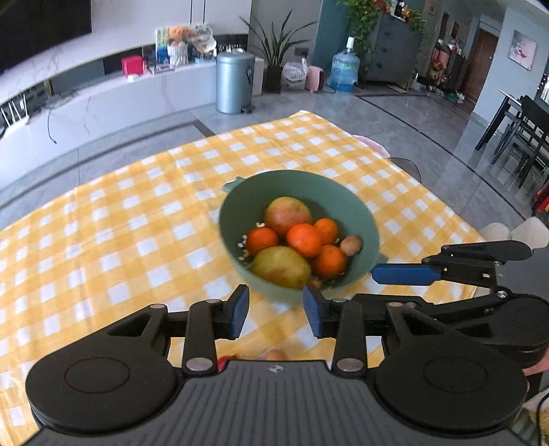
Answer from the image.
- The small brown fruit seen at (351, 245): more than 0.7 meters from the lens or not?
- No
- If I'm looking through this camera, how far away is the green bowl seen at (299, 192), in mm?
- Approximately 376 millimeters
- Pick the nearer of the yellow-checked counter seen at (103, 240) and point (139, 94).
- The yellow-checked counter seen at (103, 240)
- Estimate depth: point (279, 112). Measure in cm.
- Approximately 164 centimeters
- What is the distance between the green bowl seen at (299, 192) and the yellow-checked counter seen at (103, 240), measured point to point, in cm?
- Approximately 31 centimeters
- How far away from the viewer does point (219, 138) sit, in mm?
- Approximately 548 millimeters
